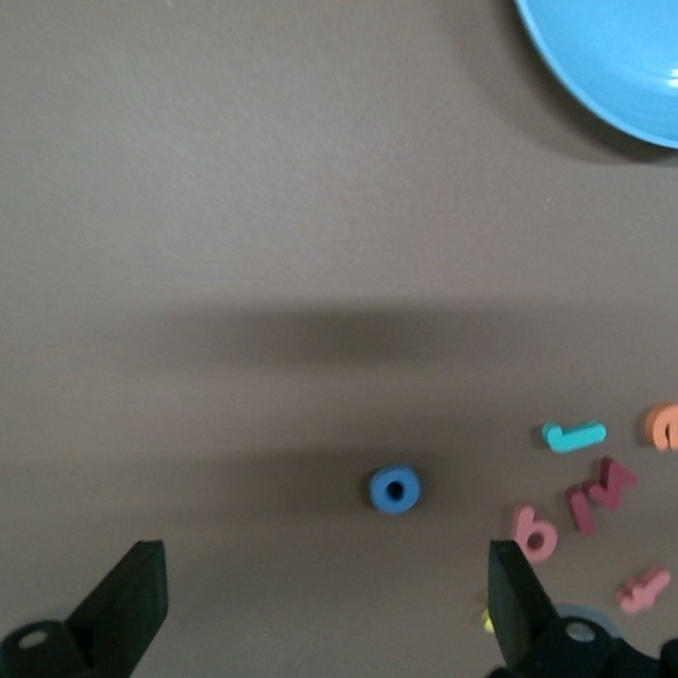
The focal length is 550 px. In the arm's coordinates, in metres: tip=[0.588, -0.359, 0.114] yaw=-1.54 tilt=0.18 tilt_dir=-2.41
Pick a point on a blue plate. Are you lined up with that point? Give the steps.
Blue plate: pixel (670, 69)
Spot straight below the gripper: (315, 416)
Offset right in the picture ≈ 0.178 m
Offset up in the picture ≈ 0.167 m
Picture right, in the arm's axes = (cos(yaw), sin(yaw)) = (cos(-1.54), sin(-1.54)) = (0.031, -1.000)
Picture up, in the arm's axes = (-sin(yaw), cos(yaw)) = (1.000, 0.031)
Move = offset right × picture right + offset up × picture up = 0.178 × (0.031, -1.000) + 0.167 × (1.000, 0.031) = (0.173, -0.173) m
New position = tip + move = (0.588, -0.359) + (0.173, -0.173) = (0.761, -0.532) m
Distance to move = √(0.173² + (-0.173)²) = 0.245 m
Lined up (within 0.02 m)? 0.245 ≥ 0.02, so no
